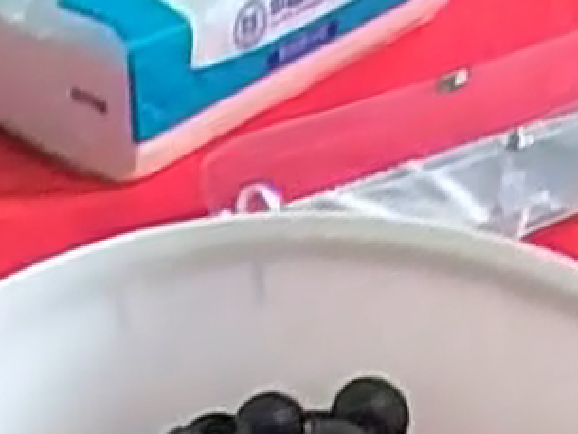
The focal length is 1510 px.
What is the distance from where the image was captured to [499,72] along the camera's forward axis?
17.41 inches

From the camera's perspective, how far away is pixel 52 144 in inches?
18.27

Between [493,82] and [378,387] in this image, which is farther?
[493,82]

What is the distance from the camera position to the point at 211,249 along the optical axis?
298mm

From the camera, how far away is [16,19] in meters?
0.443

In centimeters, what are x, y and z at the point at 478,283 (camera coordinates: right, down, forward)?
(3.6, 1.3, 29.3)

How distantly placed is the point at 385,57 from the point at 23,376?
247 millimetres

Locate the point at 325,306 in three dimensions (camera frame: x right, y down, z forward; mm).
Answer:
(7, 18, 304)

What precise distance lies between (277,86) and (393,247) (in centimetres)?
18.3

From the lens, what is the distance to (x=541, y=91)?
0.451 metres

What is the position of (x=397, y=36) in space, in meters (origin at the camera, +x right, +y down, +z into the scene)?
(0.036, -0.060, 0.511)

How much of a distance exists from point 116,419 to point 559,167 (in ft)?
0.569

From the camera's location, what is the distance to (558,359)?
0.953 ft

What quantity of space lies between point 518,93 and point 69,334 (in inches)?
7.75

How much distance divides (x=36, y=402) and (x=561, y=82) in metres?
0.217

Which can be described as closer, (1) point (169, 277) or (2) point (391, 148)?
(1) point (169, 277)

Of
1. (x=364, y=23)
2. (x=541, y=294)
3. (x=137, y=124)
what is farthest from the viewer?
(x=364, y=23)

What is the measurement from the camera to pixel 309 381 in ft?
1.022

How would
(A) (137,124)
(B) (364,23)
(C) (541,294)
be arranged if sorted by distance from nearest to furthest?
1. (C) (541,294)
2. (A) (137,124)
3. (B) (364,23)

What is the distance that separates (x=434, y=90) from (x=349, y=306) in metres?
0.143

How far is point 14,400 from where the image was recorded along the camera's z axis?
0.957ft

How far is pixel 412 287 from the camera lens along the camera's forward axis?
0.983ft

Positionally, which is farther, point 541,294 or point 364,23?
point 364,23
